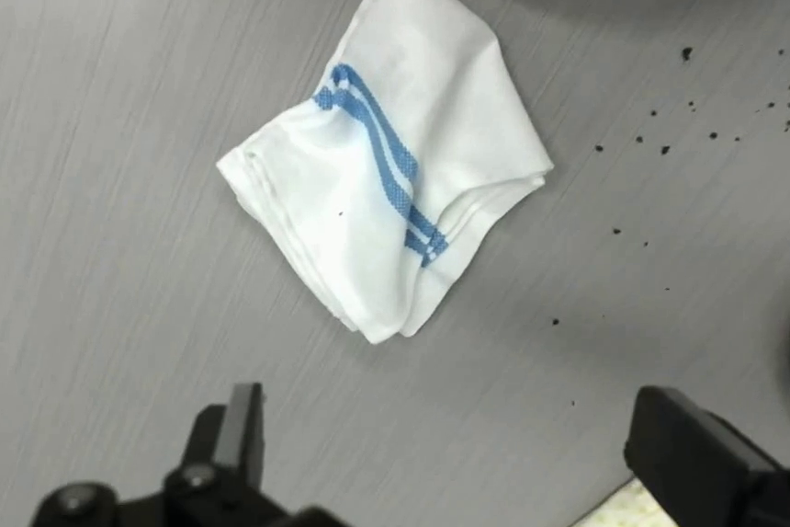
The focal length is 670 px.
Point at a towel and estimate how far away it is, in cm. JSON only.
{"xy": [389, 175], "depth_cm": 39.3}
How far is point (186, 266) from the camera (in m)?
0.42
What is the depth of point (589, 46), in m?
0.36
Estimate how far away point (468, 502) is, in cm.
52.8
